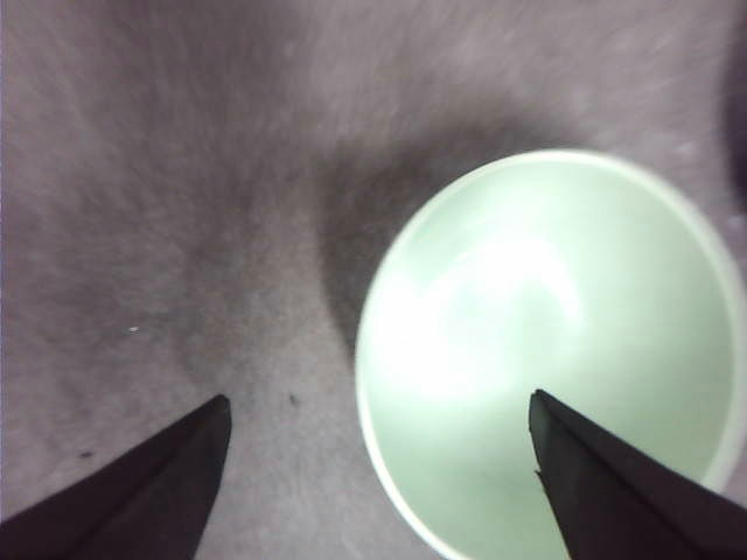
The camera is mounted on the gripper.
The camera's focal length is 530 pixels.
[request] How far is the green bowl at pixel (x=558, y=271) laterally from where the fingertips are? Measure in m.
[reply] Looks like 0.069 m right.
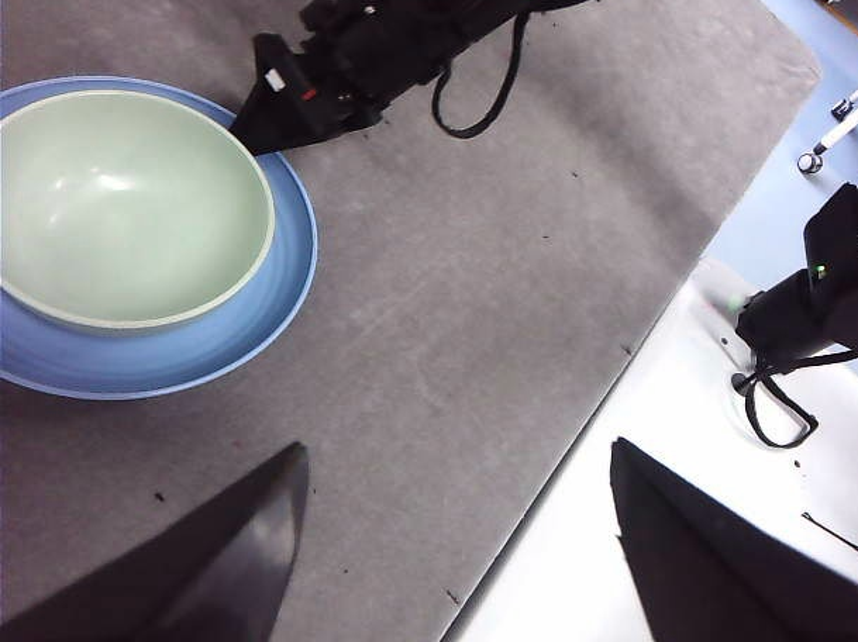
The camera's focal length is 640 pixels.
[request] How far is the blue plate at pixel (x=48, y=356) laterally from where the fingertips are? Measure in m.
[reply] Looks like 0.189 m left.
